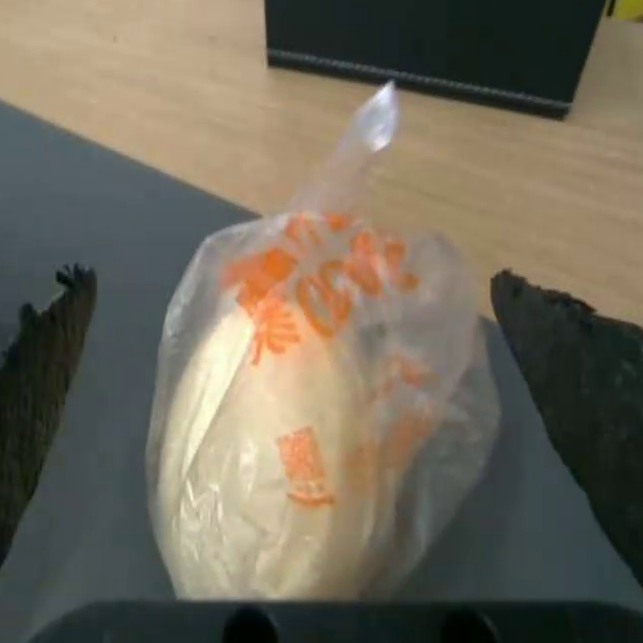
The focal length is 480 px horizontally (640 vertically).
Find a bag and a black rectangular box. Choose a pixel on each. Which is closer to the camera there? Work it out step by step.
Bag: pixel (323, 421), depth ≈ 12.4 cm
Black rectangular box: pixel (472, 14), depth ≈ 29.2 cm
Depths: 12.4 < 29.2
Closer: bag
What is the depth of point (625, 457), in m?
0.085
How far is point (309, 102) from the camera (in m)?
0.328
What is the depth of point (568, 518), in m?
0.171
